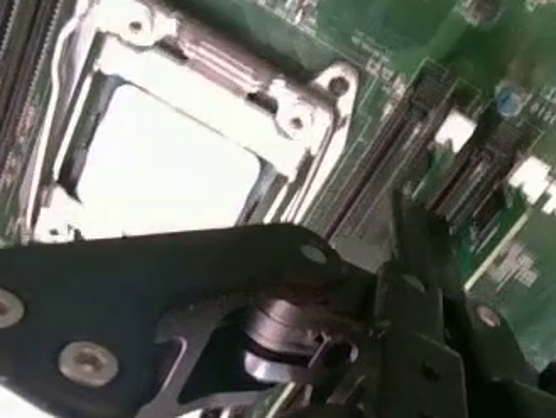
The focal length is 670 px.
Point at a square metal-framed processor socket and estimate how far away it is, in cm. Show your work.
Pixel: (171, 132)
Edges: (51, 67), (301, 217)
Apparent span = √((301 - 51)² + (217 - 67)²) = 292 px
Actual span ≈ 7.7 cm
Depth = focal length · actual span / apparent span = 670 · 7.7 / 292 = 17.7 cm
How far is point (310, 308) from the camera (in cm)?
11.5
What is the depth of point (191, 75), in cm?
17.2
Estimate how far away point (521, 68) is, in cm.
17.0
